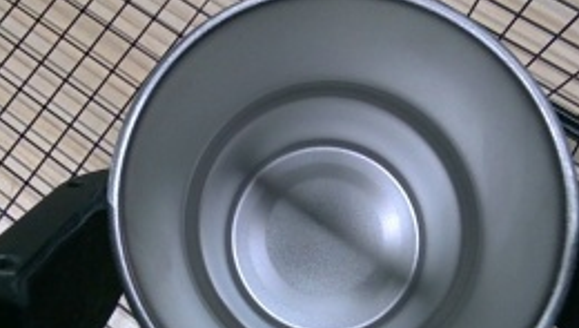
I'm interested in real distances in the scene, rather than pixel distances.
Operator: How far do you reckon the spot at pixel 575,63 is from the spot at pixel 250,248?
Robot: Roughly 15.6 cm
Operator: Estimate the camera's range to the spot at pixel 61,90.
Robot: Roughly 18.5 cm
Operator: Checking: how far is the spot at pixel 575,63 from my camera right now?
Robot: Roughly 18.1 cm
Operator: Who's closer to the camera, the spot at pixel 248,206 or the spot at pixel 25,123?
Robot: The spot at pixel 248,206
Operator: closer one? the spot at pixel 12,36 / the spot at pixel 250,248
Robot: The spot at pixel 250,248
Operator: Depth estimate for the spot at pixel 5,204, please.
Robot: Roughly 17.5 cm
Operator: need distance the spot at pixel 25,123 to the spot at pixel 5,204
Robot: Roughly 3.1 cm
